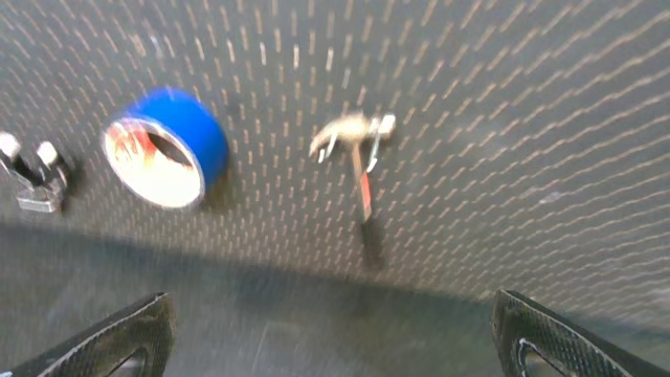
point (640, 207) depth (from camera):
11.1 inches.
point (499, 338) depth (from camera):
3.7 inches.
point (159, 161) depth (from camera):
13.1 inches.
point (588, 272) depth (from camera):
13.7 inches.
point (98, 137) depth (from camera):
13.7 inches.
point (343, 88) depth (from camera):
10.2 inches.
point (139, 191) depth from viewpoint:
12.3 inches.
